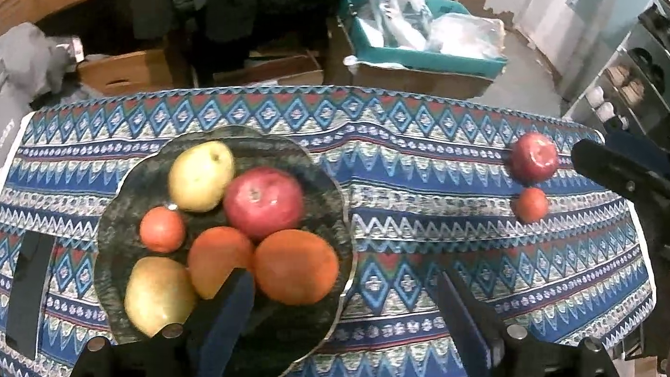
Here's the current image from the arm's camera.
Q1. Which side of the small red fruit @ (531,206), left or right in the camera view, faces away from the red apple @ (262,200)?
A1. right

Q2. Suppose the photo is turned upside down. Does the small orange @ (293,262) end up nearer the bottom than the red apple?
A2. no

Q3. In OpenGL-style texture coordinates with v = 0 at the bottom of the image, which has the smaller v, the red apple or the small orange @ (293,262)?
A3. the small orange

Q4. Scanning the image left to right, which of the small red fruit @ (531,206) or the red apple would the arm reach last?
A4. the small red fruit

Q5. Flicking between left and right images of a stereo camera here, which would appear to jump more: the small red fruit @ (531,206) or the small orange @ (293,262)?
A5. the small orange

Q6. Would the small orange @ (293,262) need a longer hook than the small red fruit @ (531,206) to pull it in to the camera?
A6. no

